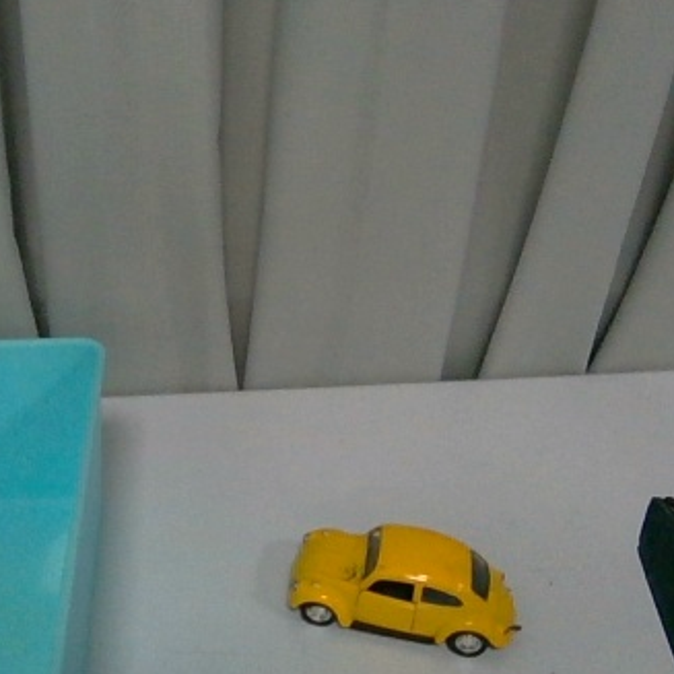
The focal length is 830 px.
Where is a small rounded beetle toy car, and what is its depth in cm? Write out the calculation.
Location: (400, 582)
Edge pixels: (296, 560), (514, 607)
Size in pixels = sqrt((514 - 296)^2 + (607 - 560)^2) = 223 px
Physical size ≈ 10.3 cm
Distance from the camera = focal length * physical size / size in pixels = 830 * 10.3 / 223 = 38.3 cm
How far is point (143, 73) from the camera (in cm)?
41.5
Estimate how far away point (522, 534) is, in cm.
44.5
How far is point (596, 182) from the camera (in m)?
0.48
